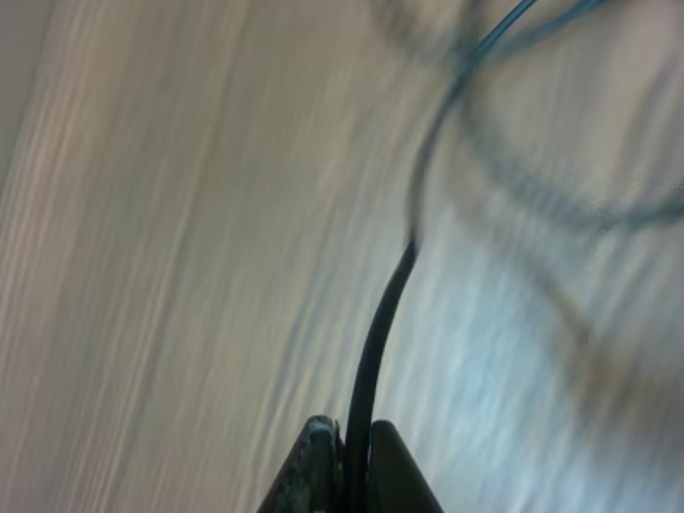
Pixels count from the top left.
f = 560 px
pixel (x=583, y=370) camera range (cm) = 22
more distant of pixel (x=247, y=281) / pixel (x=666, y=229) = pixel (x=247, y=281)
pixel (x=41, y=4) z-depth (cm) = 39
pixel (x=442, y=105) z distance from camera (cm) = 26
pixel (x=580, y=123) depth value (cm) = 23
